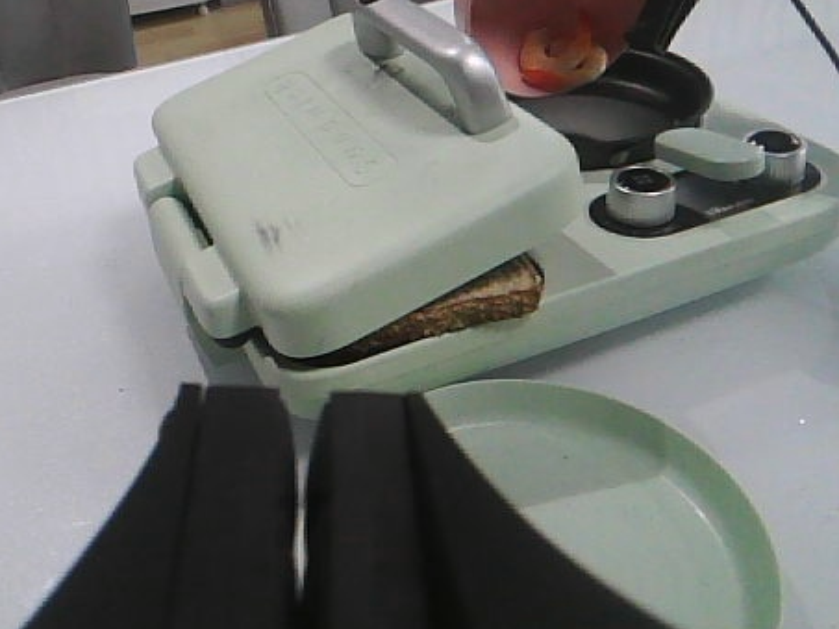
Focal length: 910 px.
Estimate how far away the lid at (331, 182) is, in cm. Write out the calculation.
Real size ≈ 18.8 cm
Edges: (167, 269), (500, 95)
Apparent size = √((500 - 167)² + (269 - 95)²) = 376 px
Distance = focal length × real size / apparent size = 910 × 18.8 / 376 = 45.5 cm
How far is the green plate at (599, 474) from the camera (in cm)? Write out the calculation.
Real size ≈ 15.3 cm
Edges: (473, 382), (778, 610)
Apparent size = √((778 - 473)² + (610 - 382)²) = 381 px
Distance = focal length × real size / apparent size = 910 × 15.3 / 381 = 36.5 cm
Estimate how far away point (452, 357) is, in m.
0.424
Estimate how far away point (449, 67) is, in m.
0.428
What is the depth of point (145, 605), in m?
0.072
